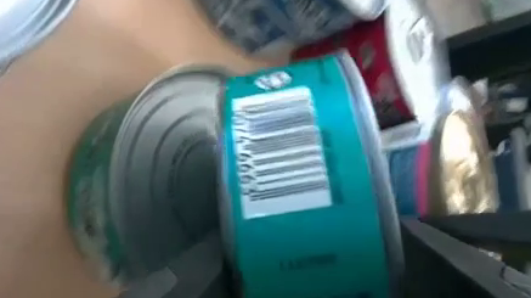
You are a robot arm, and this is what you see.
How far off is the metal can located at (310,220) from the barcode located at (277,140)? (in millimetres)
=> 18 mm.
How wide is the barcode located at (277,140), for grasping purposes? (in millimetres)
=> 18 mm.
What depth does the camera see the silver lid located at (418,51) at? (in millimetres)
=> 227 mm.
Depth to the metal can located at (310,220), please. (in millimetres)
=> 75 mm.
